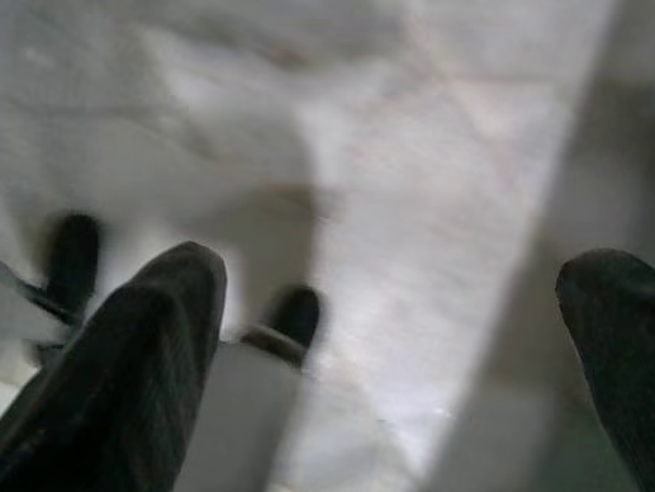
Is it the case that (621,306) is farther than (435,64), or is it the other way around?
(435,64)

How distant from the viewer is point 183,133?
2.106 feet

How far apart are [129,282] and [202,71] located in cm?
61.3

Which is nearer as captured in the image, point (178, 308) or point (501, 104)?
point (178, 308)

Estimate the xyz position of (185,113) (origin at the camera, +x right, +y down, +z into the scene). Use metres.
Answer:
(-0.177, -0.165, 0.641)

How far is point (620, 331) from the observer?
0.076m

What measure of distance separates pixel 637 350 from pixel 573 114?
68.6 centimetres

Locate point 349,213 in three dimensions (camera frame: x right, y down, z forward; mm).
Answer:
(27, -41, 648)

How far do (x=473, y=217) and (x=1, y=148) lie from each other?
59.3 cm

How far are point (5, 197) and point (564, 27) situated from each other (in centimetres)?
75.1

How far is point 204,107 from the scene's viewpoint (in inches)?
25.24

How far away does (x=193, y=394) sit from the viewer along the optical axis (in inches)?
3.32

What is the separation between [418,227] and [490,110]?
17.8cm

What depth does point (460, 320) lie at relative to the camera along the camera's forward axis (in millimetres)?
657

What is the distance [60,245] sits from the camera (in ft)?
2.043

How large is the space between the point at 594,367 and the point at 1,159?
0.724 meters

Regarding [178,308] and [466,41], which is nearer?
[178,308]

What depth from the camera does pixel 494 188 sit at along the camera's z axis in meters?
0.650

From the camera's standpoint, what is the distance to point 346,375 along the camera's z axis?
659 millimetres

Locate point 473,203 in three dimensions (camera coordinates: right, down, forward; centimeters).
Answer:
(18.7, -5.4, 65.0)

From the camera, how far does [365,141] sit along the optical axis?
64.4 centimetres
